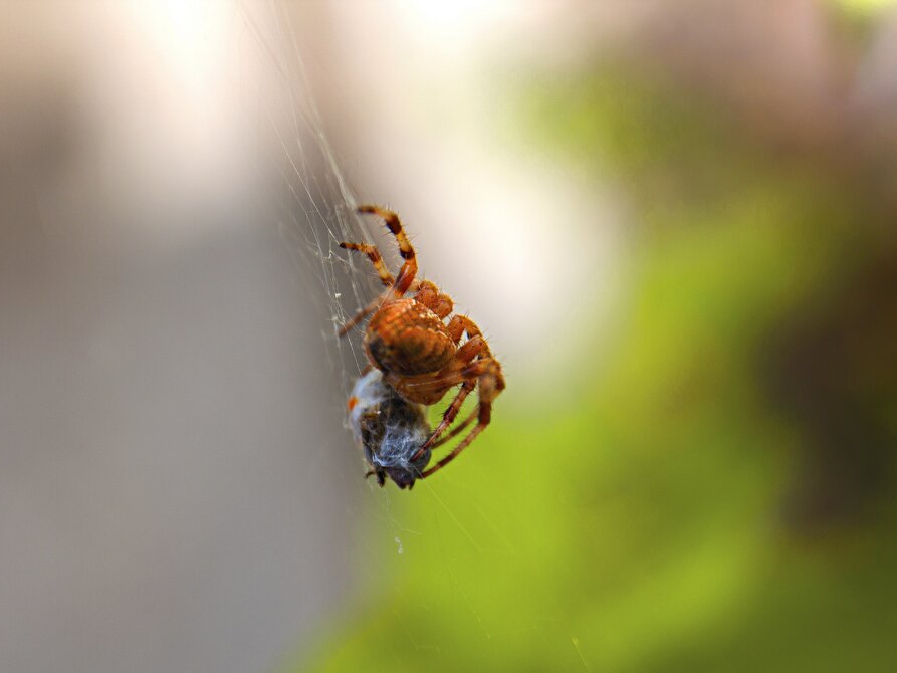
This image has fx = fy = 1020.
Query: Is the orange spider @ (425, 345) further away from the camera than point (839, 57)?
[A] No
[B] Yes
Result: A
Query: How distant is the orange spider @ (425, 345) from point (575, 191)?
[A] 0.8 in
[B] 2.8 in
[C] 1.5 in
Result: C
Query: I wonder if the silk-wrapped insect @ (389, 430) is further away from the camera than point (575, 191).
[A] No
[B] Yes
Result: A
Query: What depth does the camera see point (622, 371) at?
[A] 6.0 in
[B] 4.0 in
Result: B
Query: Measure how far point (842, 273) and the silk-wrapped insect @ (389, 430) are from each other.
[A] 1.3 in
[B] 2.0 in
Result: B
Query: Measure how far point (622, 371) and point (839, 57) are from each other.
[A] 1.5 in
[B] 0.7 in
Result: A
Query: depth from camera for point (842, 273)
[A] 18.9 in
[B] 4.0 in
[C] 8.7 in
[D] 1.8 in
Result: B
